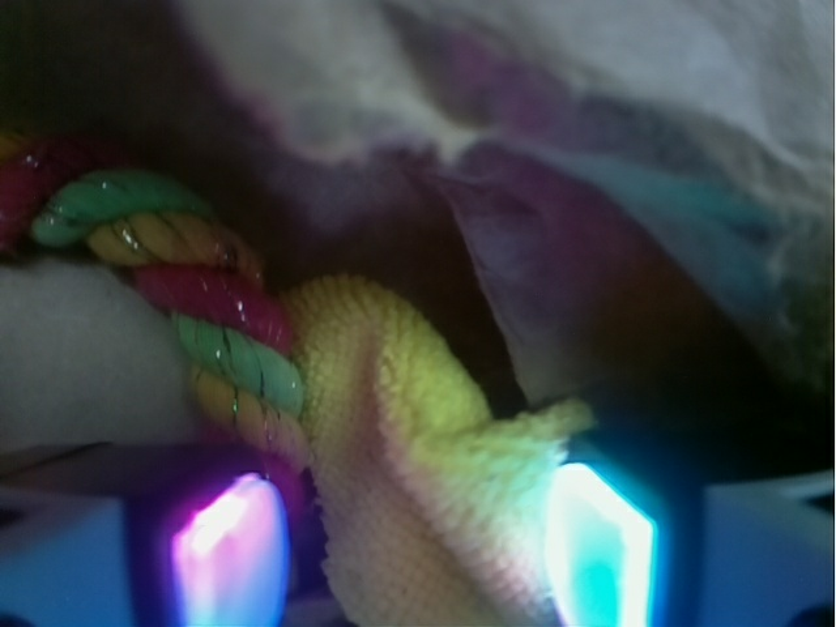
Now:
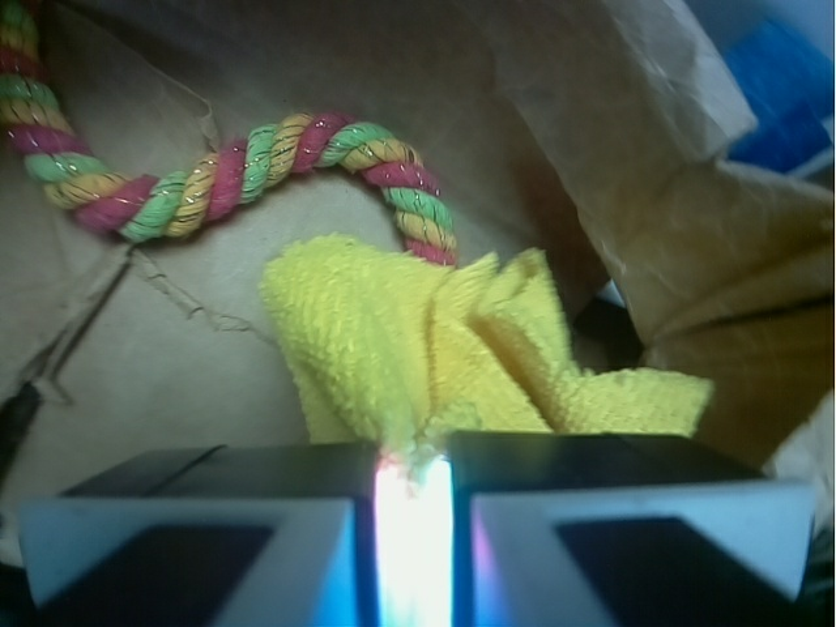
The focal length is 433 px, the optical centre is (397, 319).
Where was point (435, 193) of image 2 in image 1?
[273, 343]
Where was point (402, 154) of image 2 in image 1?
[211, 254]
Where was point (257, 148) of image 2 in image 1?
out of view
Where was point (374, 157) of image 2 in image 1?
[142, 251]
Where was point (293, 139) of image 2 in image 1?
out of view
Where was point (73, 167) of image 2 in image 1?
out of view
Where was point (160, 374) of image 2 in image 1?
out of view
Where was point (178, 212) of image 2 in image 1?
out of view
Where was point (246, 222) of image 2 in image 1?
out of view
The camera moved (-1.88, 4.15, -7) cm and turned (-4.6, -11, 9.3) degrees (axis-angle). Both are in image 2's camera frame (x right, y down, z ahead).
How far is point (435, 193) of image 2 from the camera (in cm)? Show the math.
Match in image 1: (273, 343)
Lens distortion: small
With the camera's turn undone = (273, 343) rotated by (4.6, 11, -9.3) degrees = (362, 320)
Shift in y = 320 - 193 = 127 px
Pixels from centre = 320 - 319 = 1 px
Depth = (focal length × move down - pixels from centre × move ahead) / shift = (433 × 4.15 - 1 × (-7)) / 127 = (1796.95 - (-7)) / 127 = 1803.95 / 127 = 14.2 cm
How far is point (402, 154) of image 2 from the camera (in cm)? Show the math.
Match in image 1: (211, 254)
Lens distortion: small
With the camera's turn undone = (211, 254) rotated by (4.6, 11, -9.3) degrees = (291, 246)
Shift in x = 291 - 402 = -111 px
Pixels from centre = 291 - 397 = -106 px
Depth = (focal length × move right - pixels from centre × move ahead) / shift = (433 × (-1.88) - (-106) × (-7)) / (-111) = (-814.04 - 742) / (-111) = -1556.04 / (-111) = 14.0 cm
